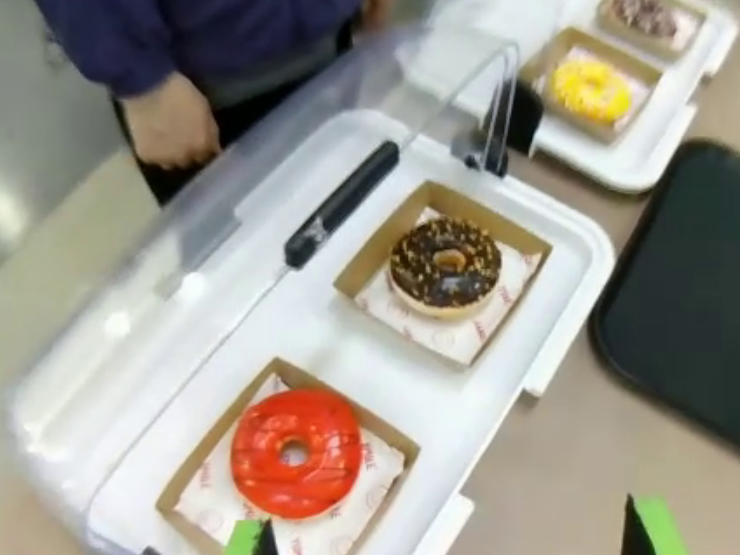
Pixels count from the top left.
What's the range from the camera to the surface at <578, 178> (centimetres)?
Roughly 60.9 cm.

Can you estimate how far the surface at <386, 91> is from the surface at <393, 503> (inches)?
I get 11.8 in.

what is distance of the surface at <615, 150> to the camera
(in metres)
Depth: 0.615 m.

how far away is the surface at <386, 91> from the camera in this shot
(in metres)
I'd estimate 0.456 m.

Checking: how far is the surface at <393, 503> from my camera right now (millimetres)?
I'd estimate 424 mm.

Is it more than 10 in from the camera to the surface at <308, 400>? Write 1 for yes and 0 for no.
1

